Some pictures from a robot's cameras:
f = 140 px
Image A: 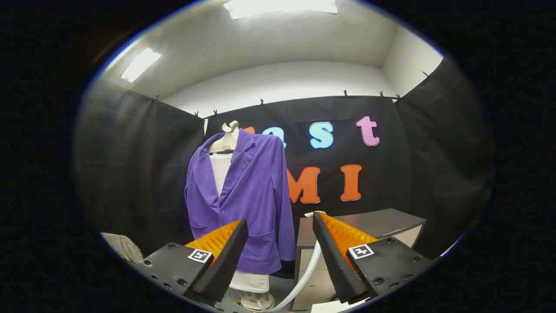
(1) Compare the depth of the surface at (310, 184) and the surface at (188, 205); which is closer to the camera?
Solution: surface at (188, 205)
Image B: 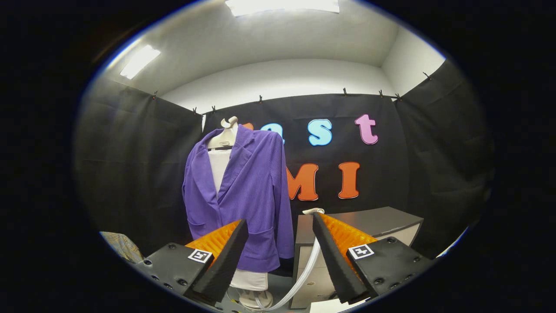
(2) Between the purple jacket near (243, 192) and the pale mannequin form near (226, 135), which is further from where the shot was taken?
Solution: pale mannequin form
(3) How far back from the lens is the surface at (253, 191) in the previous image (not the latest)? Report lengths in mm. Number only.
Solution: 452
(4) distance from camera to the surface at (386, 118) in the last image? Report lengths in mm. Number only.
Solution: 973
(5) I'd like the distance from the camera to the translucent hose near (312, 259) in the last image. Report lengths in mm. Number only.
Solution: 321
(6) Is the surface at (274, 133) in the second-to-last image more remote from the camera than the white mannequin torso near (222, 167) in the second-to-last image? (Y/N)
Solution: Y
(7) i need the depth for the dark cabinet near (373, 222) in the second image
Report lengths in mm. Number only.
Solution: 481
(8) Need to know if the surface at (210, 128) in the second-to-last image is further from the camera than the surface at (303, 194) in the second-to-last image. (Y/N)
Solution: Y
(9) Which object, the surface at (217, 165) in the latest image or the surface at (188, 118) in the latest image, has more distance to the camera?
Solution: surface at (188, 118) in the latest image
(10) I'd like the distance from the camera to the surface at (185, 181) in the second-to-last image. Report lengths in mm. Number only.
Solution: 1041
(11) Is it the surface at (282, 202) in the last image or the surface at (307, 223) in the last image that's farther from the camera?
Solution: surface at (307, 223) in the last image
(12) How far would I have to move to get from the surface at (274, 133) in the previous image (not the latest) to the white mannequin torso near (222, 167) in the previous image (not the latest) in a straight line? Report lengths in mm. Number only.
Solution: 780
